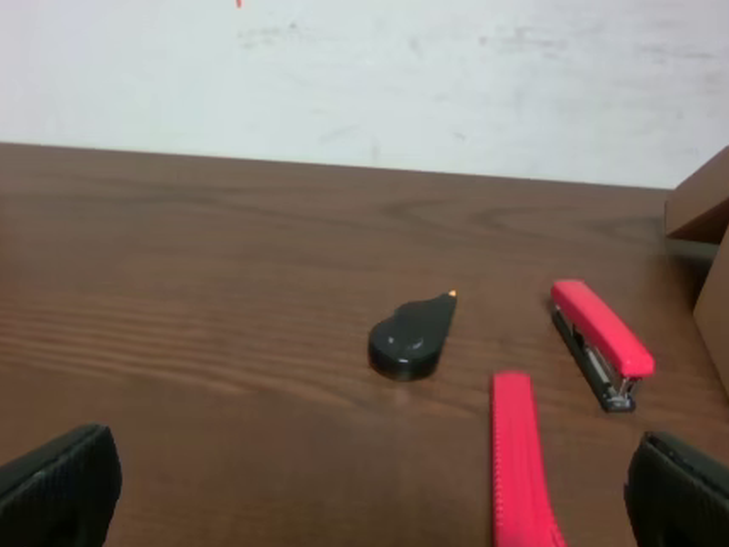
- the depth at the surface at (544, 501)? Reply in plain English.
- The surface at (544, 501) lies at roughly 25.4 cm from the camera.
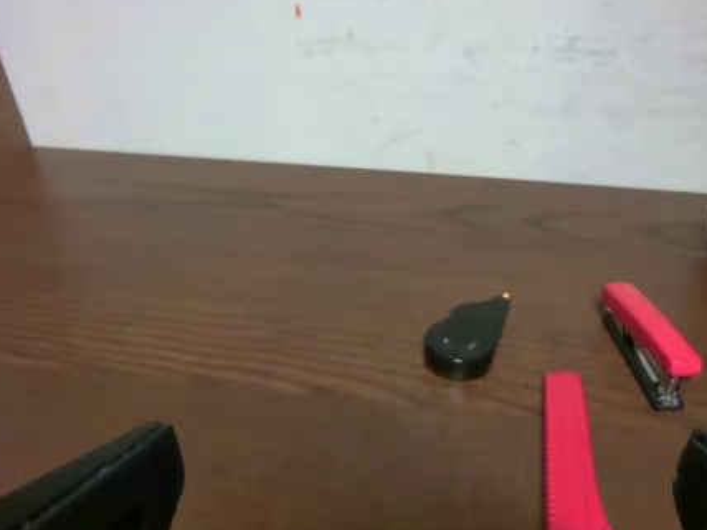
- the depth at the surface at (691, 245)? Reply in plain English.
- The surface at (691, 245) lies at roughly 45.9 cm from the camera.
